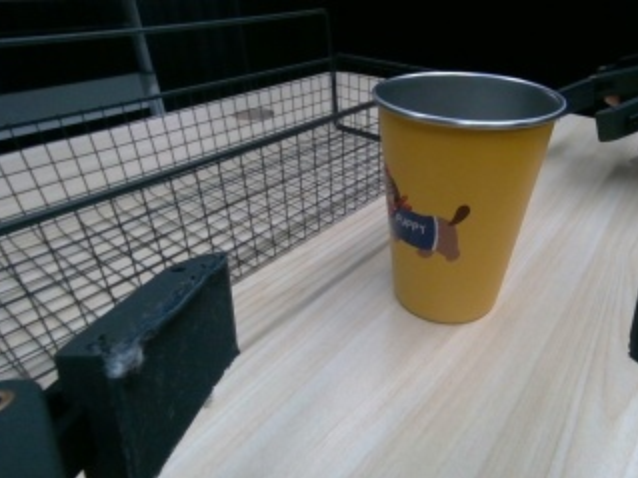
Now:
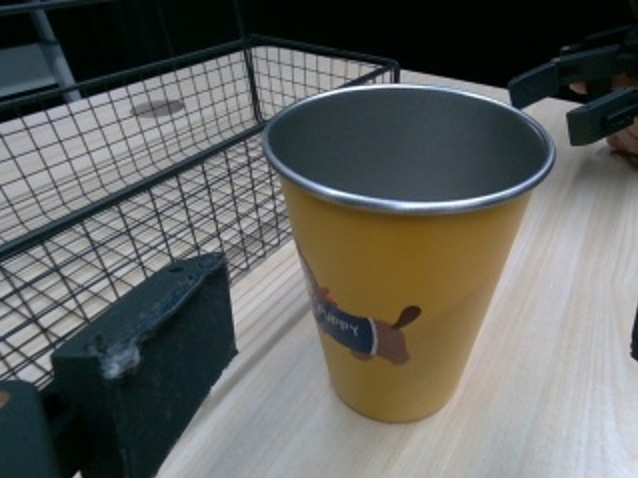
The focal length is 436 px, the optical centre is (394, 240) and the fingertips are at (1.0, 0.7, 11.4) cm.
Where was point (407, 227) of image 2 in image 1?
[464, 137]
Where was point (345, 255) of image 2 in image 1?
[421, 162]
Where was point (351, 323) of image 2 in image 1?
[420, 222]
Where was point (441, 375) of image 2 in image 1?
[480, 280]
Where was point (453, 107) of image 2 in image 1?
[498, 89]
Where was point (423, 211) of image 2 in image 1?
[475, 126]
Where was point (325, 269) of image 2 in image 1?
[406, 178]
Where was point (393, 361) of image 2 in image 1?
[447, 257]
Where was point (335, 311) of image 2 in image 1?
[409, 214]
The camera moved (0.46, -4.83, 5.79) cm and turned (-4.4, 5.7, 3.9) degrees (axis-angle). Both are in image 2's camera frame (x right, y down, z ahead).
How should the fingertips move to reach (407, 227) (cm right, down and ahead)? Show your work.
Match in image 1: (464, 137)
Lens distortion: small
With the camera's turn undone = (464, 137) rotated by (4.4, -5.7, -3.9) degrees = (413, 99)
Shift in y = 99 − 227 = -128 px
Pixels from centre = 99 − 240 = -141 px
Depth = (focal length × move down − pixels from centre × move ahead) ÷ shift = (436 × (-4.83) − (-141) × 5.79) ÷ (-128) = (-2105.88 − (-816.39)) ÷ (-128) = -1289.49 ÷ (-128) = 10.1 cm
Right of the camera = (x − centre x) × depth ÷ focal length = (407 − 394) × 10.1 ÷ 436 = 0.3 cm
Down from the camera = (y − centre y) × depth ÷ focal length = (227 − 240) × 10.1 ÷ 436 = -0.3 cm
Offset = (right, down, depth) − fingertips = (0.3, -0.3, 10.1) − (1.0, 0.7, 11.4) = (-0.7, -1.0, -1.3) cm
If I closed now, would that point be between the fingertips? maybe
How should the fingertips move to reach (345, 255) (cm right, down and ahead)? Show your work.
Match in image 1: (421, 162)
Lens distortion: small
With the camera's turn undone = (421, 162) rotated by (4.4, -5.7, -3.9) degrees = (371, 127)
Shift in y = 127 − 255 = -128 px
Pixels from centre = 127 − 240 = -113 px
Depth = (focal length × move down − pixels from centre × move ahead) ÷ shift = (436 × (-4.83) − (-113) × 5.79) ÷ (-128) = (-2105.88 − (-654.27)) ÷ (-128) = -1451.61 ÷ (-128) = 11.3 cm
Right of the camera = (x − centre x) × depth ÷ focal length = (345 − 394) × 11.3 ÷ 436 = -1.3 cm
Down from the camera = (y − centre y) × depth ÷ focal length = (255 − 240) × 11.3 ÷ 436 = 0.4 cm
Offset = (right, down, depth) − fingertips = (-1.3, 0.4, 11.3) − (1.0, 0.7, 11.4) = (-2.3, -0.3, -0.1) cm
If I closed now, would that point be between the fingertips? maybe
